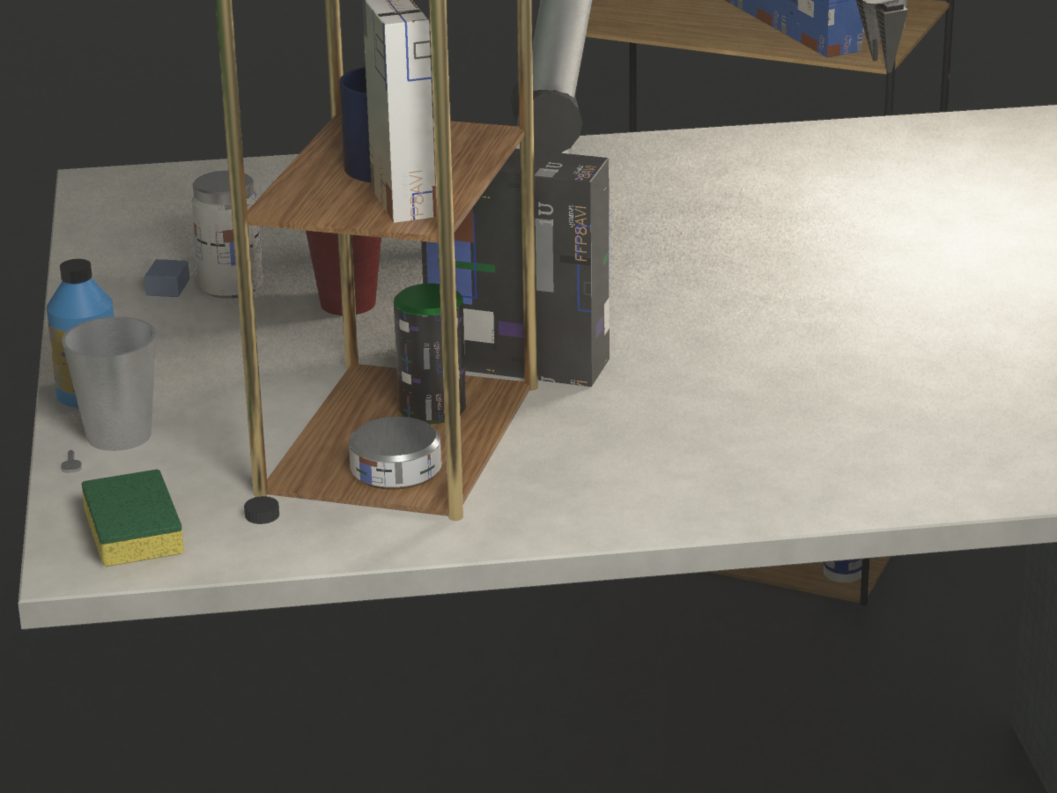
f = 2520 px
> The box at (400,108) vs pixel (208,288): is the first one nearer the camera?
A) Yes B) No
A
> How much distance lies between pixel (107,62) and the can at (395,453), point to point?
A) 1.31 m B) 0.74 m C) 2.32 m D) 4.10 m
D
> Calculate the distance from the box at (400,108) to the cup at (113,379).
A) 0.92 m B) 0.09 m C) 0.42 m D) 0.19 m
C
